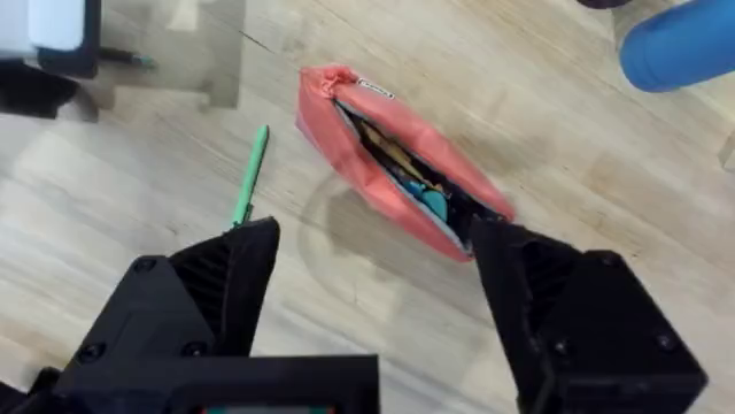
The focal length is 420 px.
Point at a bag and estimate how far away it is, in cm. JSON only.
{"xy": [417, 179], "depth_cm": 40.8}
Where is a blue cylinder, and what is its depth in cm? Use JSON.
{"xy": [678, 52], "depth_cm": 36.4}
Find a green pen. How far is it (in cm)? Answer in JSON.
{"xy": [244, 208], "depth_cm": 43.0}
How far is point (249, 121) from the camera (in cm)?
42.7
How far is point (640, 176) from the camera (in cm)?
44.4
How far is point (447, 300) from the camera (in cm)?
45.4
